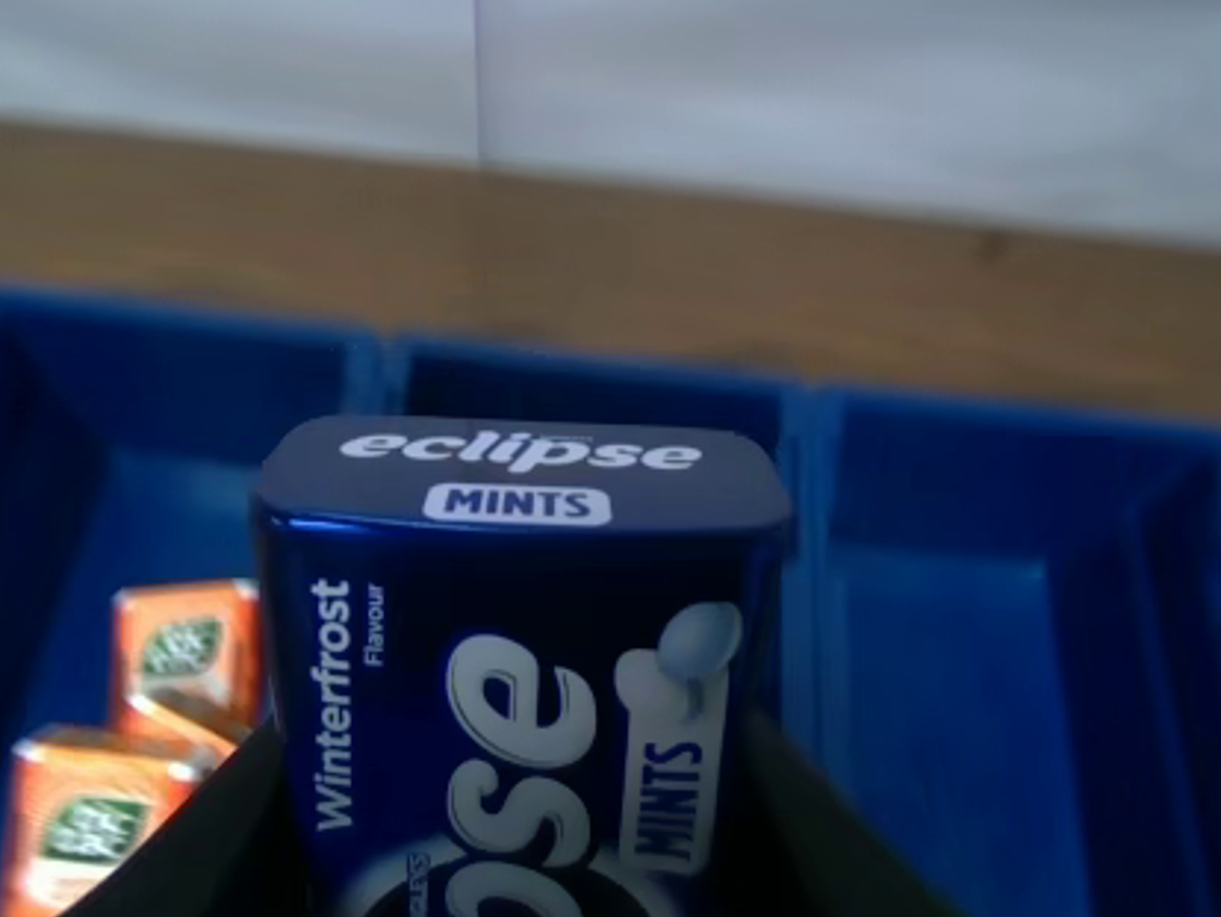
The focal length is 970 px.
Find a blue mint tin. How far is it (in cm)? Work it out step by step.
Pixel: (532, 667)
Edge pixels: (272, 673), (747, 673)
Span in the image = 747 − 272 = 475 px
Real span ≈ 3.5 cm
Distance = focal length × real span / span in the image = 970 × 3.5 / 475 = 7.1 cm
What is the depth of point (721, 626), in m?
0.068
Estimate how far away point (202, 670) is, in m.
0.244
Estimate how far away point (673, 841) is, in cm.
6.8
